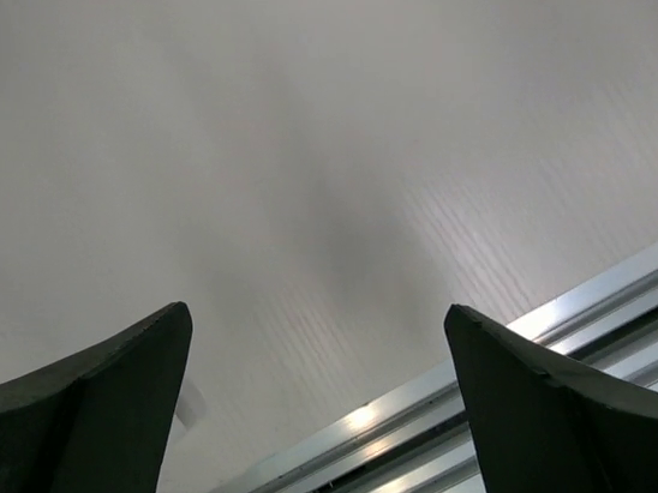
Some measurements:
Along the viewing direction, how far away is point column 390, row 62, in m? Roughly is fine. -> 0.26 m
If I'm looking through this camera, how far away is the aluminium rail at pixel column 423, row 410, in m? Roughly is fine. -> 0.26 m
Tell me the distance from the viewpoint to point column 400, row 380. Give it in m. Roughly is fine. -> 0.26 m
